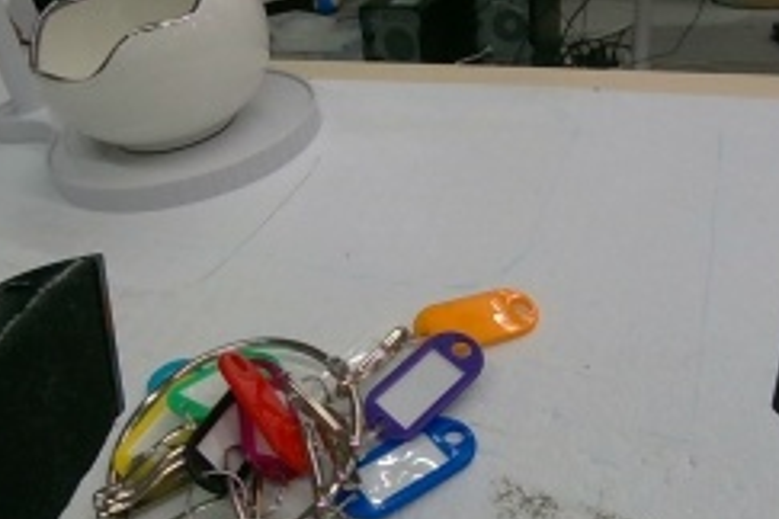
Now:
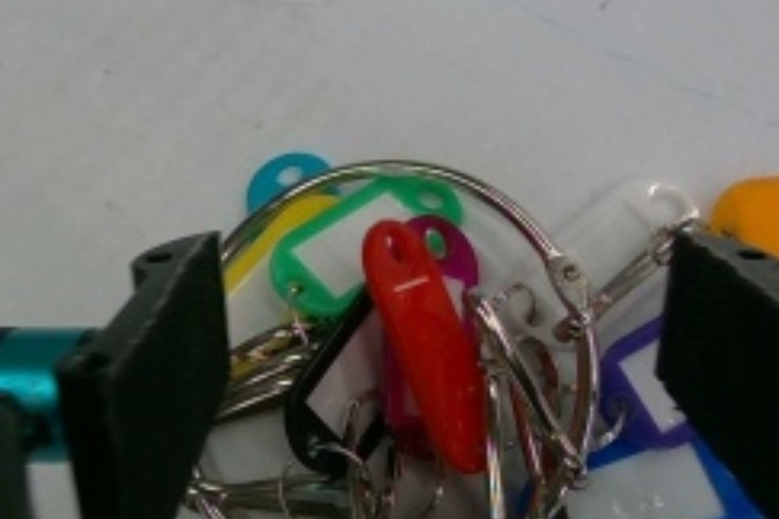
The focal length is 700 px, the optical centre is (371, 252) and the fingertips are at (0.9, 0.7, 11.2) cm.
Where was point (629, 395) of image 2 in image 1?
[384, 415]
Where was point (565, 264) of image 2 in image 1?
[334, 359]
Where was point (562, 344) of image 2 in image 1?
[341, 398]
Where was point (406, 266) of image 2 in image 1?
[246, 373]
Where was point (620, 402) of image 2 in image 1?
[378, 419]
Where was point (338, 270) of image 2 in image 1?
[208, 395]
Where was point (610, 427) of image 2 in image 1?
[372, 429]
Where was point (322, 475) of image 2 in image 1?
[213, 494]
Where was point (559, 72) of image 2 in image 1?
[326, 289]
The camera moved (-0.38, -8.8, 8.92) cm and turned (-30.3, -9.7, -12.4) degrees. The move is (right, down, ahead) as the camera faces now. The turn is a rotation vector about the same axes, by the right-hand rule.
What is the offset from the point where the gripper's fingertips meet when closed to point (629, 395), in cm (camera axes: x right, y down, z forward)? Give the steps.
Match in image 1: (384, 415)
Lens distortion: small
Without the rotation = (384, 415) rotated by (30.3, 9.7, 12.4) degrees = (512, 50)
Parallax in y = 50 - 395 = -345 px
Pixels from centre = 50 - 252 = -202 px
Depth = (focal length * move down - pixels from centre * move ahead) / parallax = (700 * (-8.8) - (-202) * 8.92) / (-345) = (-6160 - (-1801.84)) / (-345) = -4358.16 / (-345) = 12.6 cm
Right of the camera = (x - centre x) * depth / focal length = (629 - 371) * 12.6 / 700 = 4.6 cm
Down from the camera = (y - centre y) * depth / focal length = (395 - 252) * 12.6 / 700 = 2.6 cm
From the fingertips = (right, down, depth) - fingertips = (4.6, 2.6, 12.6) - (0.9, 0.7, 11.2) = (3.7, 1.9, 1.4) cm
Between the fingers? no
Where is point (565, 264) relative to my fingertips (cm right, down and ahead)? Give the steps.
Match in image 1: (334, 359)
Lens distortion: small
Without the rotation = (334, 359) rotated by (30.3, 9.7, 12.4) degrees = (476, -21)
Parallax in y = -21 - 264 = -285 px
Pixels from centre = -21 - 252 = -273 px
Depth = (focal length * move down - pixels from centre * move ahead) / parallax = (700 * (-8.8) - (-273) * 8.92) / (-285) = (-6160 - (-2435.16)) / (-285) = -3724.84 / (-285) = 13.1 cm
Right of the camera = (x - centre x) * depth / focal length = (565 - 371) * 13.1 / 700 = 3.6 cm
Down from the camera = (y - centre y) * depth / focal length = (264 - 252) * 13.1 / 700 = 0.2 cm
From the fingertips = (right, down, depth) - fingertips = (3.6, 0.2, 13.1) - (0.9, 0.7, 11.2) = (2.7, -0.5, 1.9) cm
Between the fingers? no
